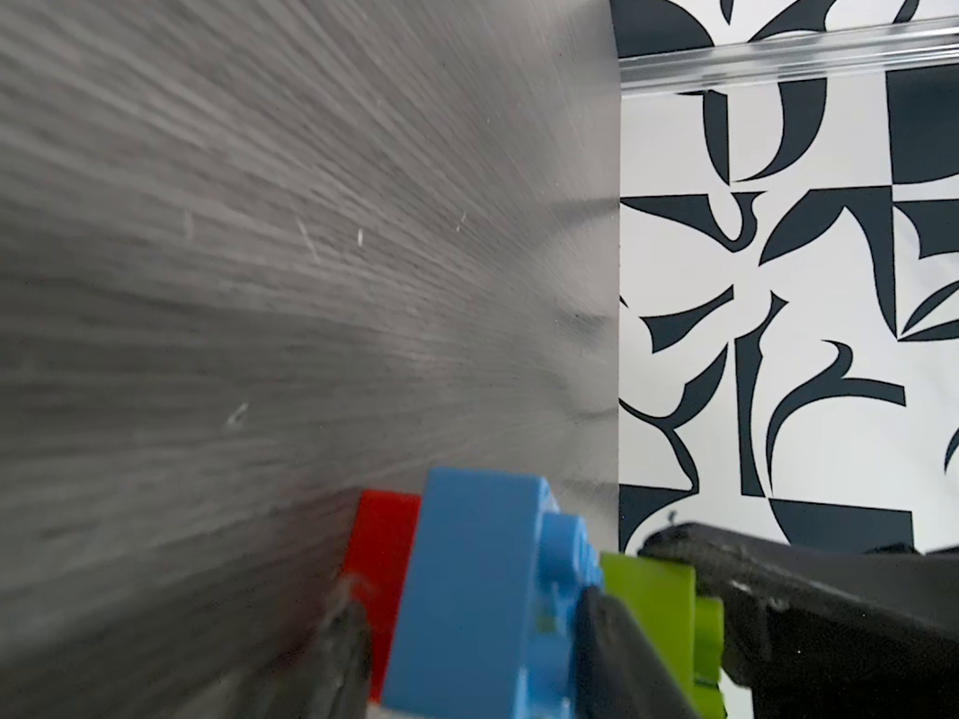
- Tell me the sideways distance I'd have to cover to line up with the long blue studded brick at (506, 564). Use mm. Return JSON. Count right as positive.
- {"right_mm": 6}
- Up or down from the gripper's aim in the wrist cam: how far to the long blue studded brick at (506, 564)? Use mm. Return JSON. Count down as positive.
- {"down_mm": -17}
